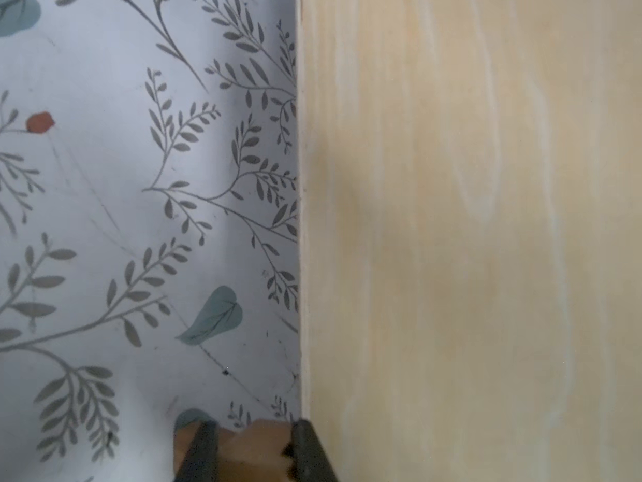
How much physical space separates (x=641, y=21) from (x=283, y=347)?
150 millimetres

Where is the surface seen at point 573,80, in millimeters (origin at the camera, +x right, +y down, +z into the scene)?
(63, -39, 105)

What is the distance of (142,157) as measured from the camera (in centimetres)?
11.8

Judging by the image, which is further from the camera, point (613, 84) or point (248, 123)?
point (248, 123)

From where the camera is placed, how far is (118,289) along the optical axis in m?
0.107

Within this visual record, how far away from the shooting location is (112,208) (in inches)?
4.21

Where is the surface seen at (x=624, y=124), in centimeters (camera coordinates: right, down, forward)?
(7.2, -2.7, 10.3)

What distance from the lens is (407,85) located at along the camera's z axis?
0.113 m

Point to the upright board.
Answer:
(508, 199)

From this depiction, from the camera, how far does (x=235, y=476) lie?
2.89 inches

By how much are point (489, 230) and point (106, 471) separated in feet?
0.437

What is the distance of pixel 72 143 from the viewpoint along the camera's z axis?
98mm

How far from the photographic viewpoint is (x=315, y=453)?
3.19 inches

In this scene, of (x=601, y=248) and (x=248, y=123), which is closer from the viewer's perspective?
(x=601, y=248)

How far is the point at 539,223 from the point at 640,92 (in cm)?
3.6

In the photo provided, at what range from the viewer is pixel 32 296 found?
3.40 inches

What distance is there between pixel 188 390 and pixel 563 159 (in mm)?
134

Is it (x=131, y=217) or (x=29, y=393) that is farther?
(x=131, y=217)
